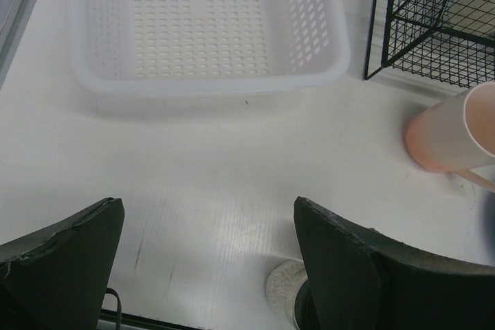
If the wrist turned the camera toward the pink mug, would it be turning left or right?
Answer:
right
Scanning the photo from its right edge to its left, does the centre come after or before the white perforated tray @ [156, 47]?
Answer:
before
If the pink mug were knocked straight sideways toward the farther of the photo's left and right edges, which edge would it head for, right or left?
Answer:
left
